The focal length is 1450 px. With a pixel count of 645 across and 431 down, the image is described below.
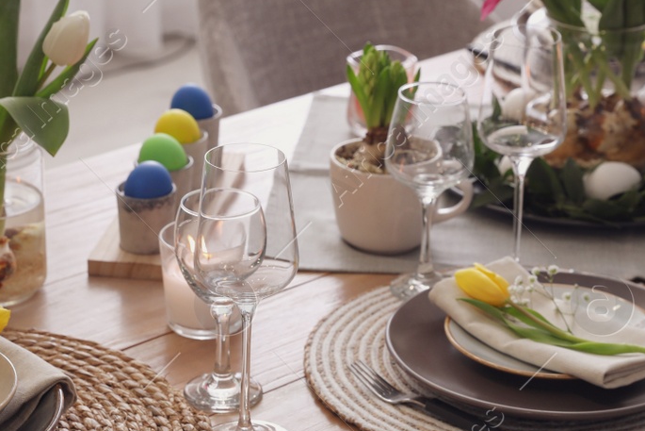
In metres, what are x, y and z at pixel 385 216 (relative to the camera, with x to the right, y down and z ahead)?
(0.06, 0.00, 1.34)

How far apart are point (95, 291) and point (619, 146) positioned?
0.54 m

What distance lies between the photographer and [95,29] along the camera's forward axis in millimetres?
3792

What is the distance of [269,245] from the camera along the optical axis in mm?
998

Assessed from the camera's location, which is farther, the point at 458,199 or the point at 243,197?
the point at 458,199

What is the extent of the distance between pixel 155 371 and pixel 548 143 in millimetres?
400

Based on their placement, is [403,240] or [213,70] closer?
[403,240]

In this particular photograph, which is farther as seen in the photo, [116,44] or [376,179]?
[116,44]

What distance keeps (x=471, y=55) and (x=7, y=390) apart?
3.26 feet

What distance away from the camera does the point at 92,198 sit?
1.48 meters

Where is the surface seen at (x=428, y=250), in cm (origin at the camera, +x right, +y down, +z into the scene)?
(9, 3, 129)

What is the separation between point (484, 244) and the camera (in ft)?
4.55

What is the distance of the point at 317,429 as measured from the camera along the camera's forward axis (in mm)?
1096

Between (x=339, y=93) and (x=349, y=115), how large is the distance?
268 millimetres

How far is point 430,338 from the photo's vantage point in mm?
1176

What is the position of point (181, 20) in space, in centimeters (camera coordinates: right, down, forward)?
(-41, -56, 418)

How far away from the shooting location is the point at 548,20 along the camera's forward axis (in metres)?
1.51

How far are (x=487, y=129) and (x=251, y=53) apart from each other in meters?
0.73

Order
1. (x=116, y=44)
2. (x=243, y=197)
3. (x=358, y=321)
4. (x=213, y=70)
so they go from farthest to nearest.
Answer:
1. (x=116, y=44)
2. (x=213, y=70)
3. (x=358, y=321)
4. (x=243, y=197)

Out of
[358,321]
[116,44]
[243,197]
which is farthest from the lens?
[116,44]

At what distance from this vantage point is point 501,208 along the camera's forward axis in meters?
1.44

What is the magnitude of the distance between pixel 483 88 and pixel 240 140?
1.10 ft

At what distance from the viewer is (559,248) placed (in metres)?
1.39
